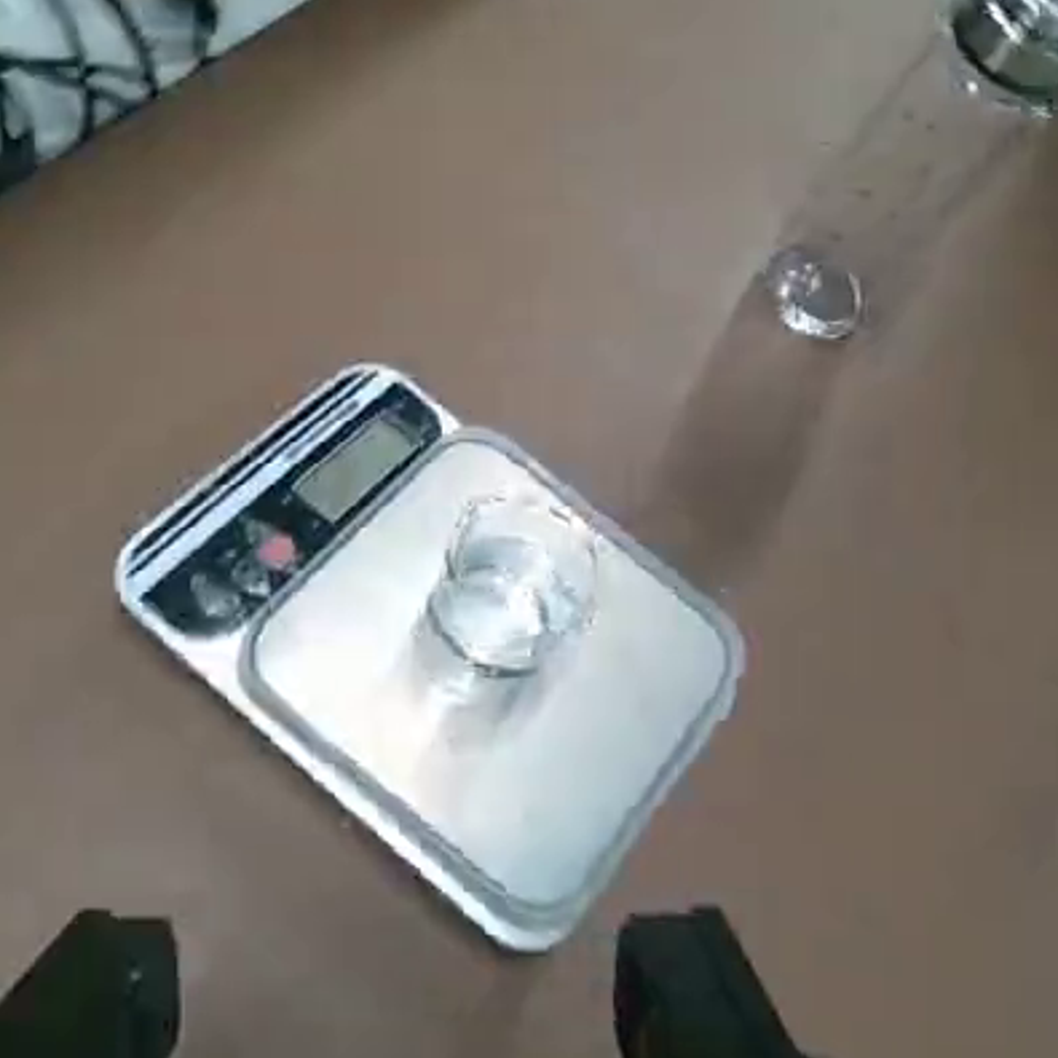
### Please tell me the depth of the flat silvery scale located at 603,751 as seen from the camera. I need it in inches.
About 14.5 in from the camera.

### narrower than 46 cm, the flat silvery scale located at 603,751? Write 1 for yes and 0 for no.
1

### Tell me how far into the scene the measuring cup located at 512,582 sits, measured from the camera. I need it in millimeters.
385 mm, roughly.

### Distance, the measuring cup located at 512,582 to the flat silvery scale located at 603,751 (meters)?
About 0.070 m, straight-line.

